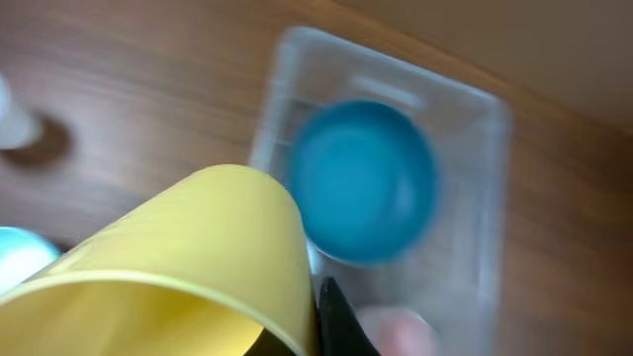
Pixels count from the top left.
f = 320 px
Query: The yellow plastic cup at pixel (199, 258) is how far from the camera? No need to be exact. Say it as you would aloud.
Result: sixty-four millimetres
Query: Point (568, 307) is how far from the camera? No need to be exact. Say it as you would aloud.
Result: five hundred nineteen millimetres
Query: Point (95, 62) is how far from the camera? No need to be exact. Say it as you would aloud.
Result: four hundred four millimetres
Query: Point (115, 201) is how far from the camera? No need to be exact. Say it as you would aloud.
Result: three hundred eighty-one millimetres
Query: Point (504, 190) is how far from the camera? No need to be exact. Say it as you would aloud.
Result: five hundred thirty millimetres
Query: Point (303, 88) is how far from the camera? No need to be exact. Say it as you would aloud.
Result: four hundred forty millimetres
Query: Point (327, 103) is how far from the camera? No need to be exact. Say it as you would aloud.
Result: four hundred fifty-two millimetres
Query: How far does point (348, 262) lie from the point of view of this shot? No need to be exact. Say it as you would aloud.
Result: three hundred eighty-five millimetres
